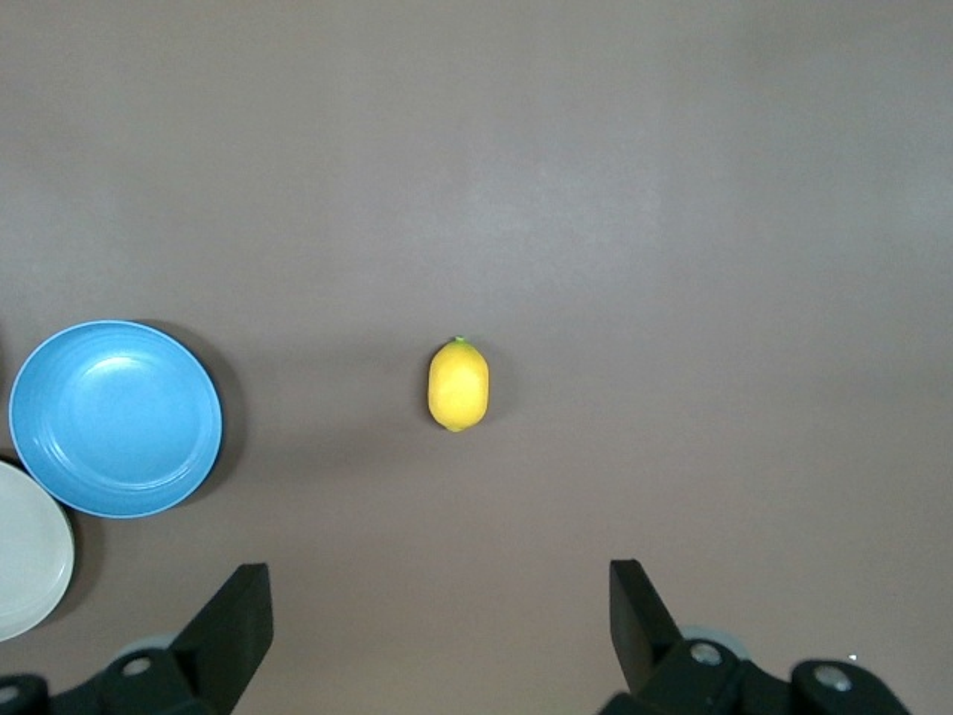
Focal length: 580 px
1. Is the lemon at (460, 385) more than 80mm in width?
no
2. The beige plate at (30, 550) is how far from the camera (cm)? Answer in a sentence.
The beige plate at (30, 550) sits 57.7cm from the camera.
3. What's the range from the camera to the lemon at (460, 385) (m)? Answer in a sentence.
From where the picture was taken, the lemon at (460, 385) is about 0.540m away.
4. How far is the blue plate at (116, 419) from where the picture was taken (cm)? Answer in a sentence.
From where the picture was taken, the blue plate at (116, 419) is about 57.0cm away.
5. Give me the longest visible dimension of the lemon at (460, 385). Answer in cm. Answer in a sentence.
Measured along its longest side, the lemon at (460, 385) is about 9.1cm.
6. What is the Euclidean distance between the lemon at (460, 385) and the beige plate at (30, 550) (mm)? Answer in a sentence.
Between the lemon at (460, 385) and the beige plate at (30, 550), the distance is 470mm.
